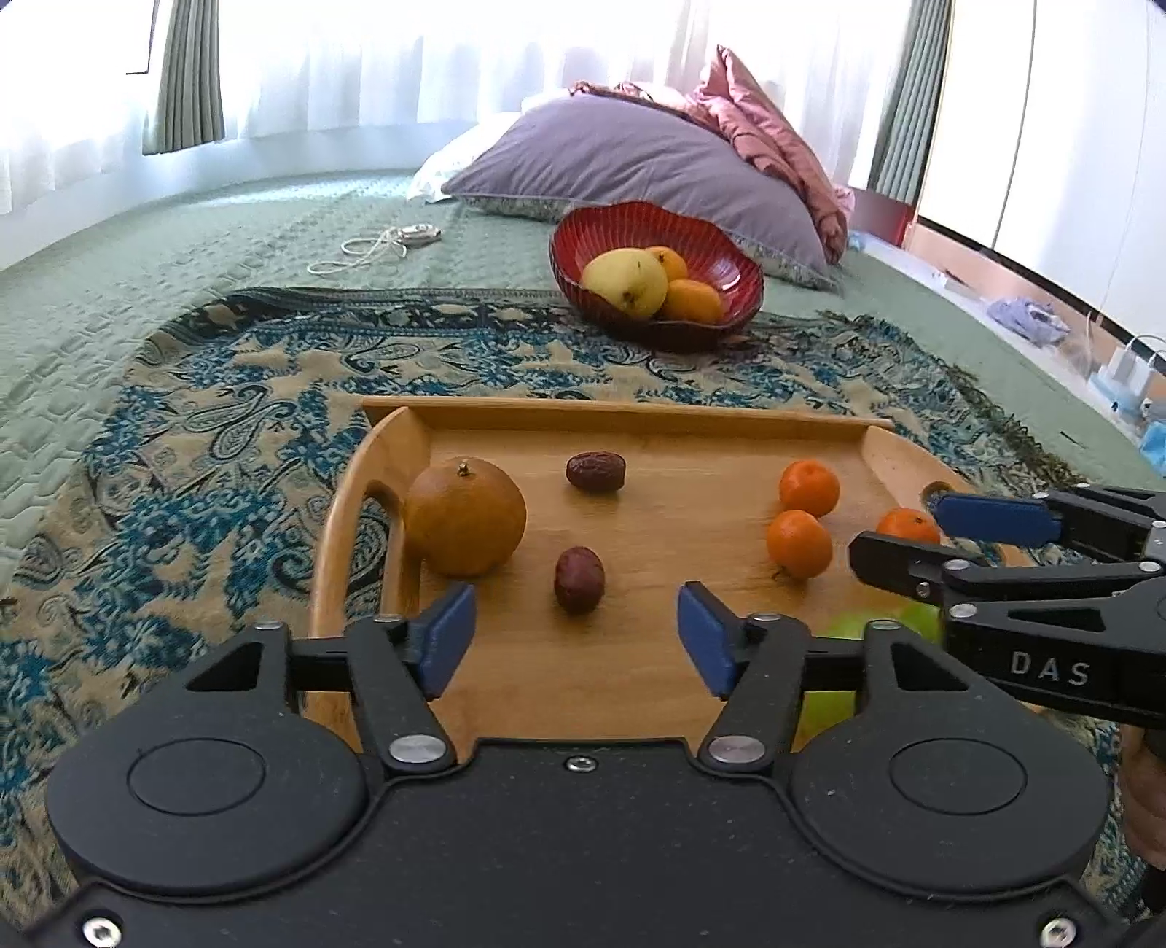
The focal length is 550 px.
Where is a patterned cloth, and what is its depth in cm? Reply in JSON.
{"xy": [184, 528], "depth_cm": 22.4}
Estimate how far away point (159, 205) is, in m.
1.011
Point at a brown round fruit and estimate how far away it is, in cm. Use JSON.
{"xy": [463, 515], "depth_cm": 20.8}
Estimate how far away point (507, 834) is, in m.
0.046
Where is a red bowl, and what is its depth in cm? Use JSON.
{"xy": [589, 232], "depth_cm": 52.7}
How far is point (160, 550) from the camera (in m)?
0.209
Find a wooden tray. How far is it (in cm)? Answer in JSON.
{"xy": [694, 508], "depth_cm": 28.7}
